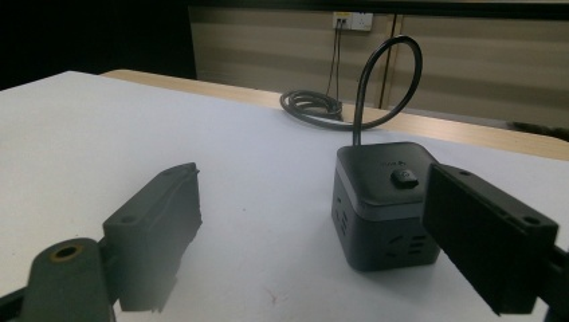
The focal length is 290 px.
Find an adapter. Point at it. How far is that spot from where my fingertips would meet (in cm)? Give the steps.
Where the fingertips would meet: pixel (306, 183), depth ≈ 11.2 cm
Adapter: pixel (381, 171), depth ≈ 17.0 cm
Ahead = object depth - fingertip depth = 17.0 - 11.2 = 5.8 cm
Right of the fingertips ≈ 4.8 cm
Down from the fingertips ≈ -0.3 cm
Straight-line distance = sqrt(ahead^2 + right^2 + down^2) = sqrt(5.8^2 + 4.8^2 + (-0.3)^2) = 7.5 cm
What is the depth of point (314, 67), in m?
1.437
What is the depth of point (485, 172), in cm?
26.3
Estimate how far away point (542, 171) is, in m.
0.262
